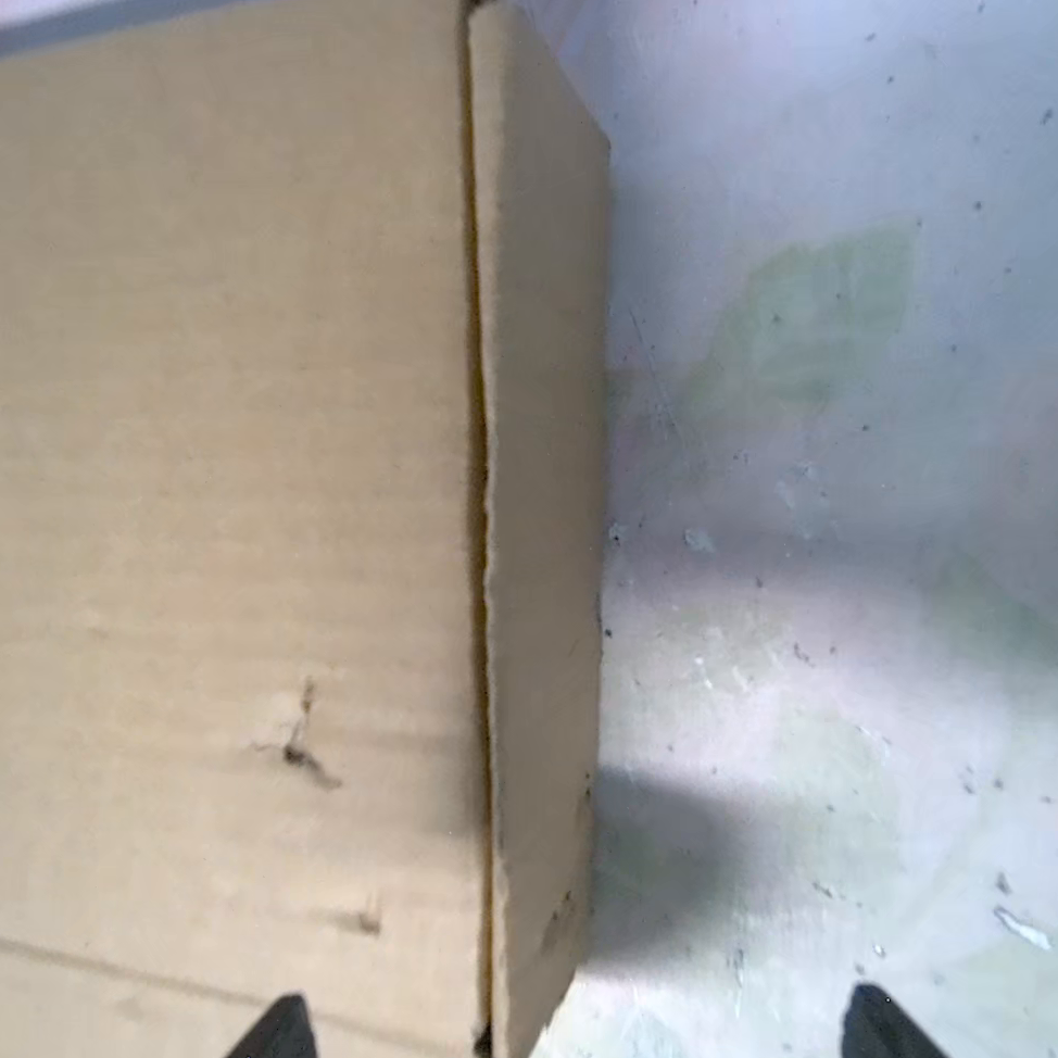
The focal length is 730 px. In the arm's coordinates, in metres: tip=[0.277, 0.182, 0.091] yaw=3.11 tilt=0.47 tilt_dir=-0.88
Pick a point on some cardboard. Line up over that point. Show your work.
Cardboard: at (54, 391)
Spot straight below the gripper: (669, 805)
Gap right in the image ≈ -0.102 m
Gap up in the image ≈ 0.084 m
Image right, in the arm's axes = (cos(yaw), sin(yaw)) = (cos(3.11), sin(3.11)) = (-1.000, 0.032)
Image up, in the arm's axes = (-sin(yaw), cos(yaw)) = (-0.032, -1.000)
Move = gap right × image right + gap up × image up = -0.102 × (-1.000, 0.032) + 0.084 × (-0.032, -1.000) = (0.099, -0.087) m
Goal = tip + move = (0.277, 0.182) + (0.099, -0.087) = (0.376, 0.095) m
Distance to move = √(0.099² + (-0.087)²) = 0.132 m
Already lined up (within 0.02 m)? 0.132 ≥ 0.02, so no
